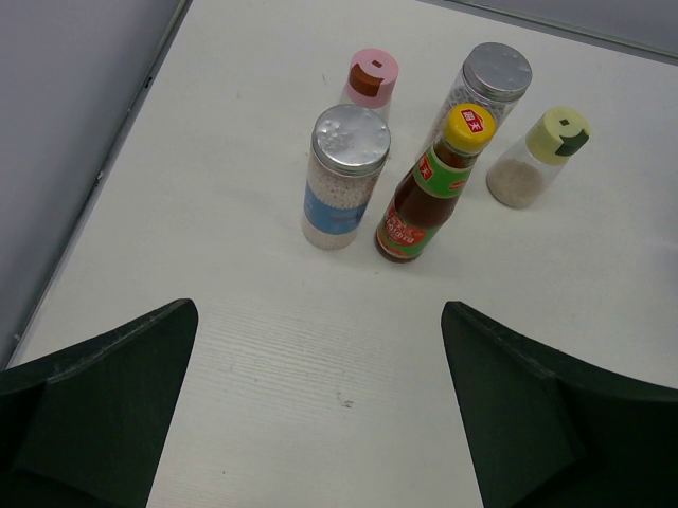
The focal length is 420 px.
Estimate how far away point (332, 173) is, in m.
0.30
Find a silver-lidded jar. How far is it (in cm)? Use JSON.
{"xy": [352, 137], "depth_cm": 29.4}
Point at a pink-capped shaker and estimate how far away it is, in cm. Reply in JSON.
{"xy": [373, 73], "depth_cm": 37.6}
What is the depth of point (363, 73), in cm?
37.5
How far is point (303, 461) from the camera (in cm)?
34.5
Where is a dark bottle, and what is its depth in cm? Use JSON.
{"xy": [425, 200], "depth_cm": 31.7}
